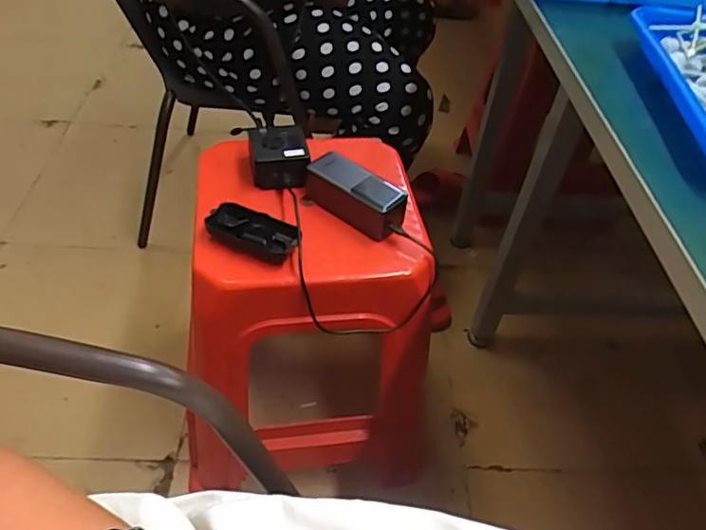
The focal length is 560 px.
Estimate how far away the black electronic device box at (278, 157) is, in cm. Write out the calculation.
Opposite edges: (280, 126), (280, 189)
Physical size: about 8.6 cm
Size in pixels = 189 - 126 = 63 px
Depth = focal length * physical size / size in pixels = 560 * 8.6 / 63 = 76.4 cm
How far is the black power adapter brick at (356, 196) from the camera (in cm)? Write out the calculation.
Opposite edges: (307, 167), (403, 222)
Physical size: about 14.0 cm
Size in pixels = sqrt((403 - 307)^2 + (222 - 167)^2) = 111 px
Depth = focal length * physical size / size in pixels = 560 * 14.0 / 111 = 70.6 cm
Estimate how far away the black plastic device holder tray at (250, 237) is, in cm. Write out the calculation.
Opposite edges: (206, 216), (293, 249)
Physical size: about 10.9 cm
Size in pixels = sqrt((293 - 206)^2 + (249 - 216)^2) = 93 px
Depth = focal length * physical size / size in pixels = 560 * 10.9 / 93 = 65.6 cm
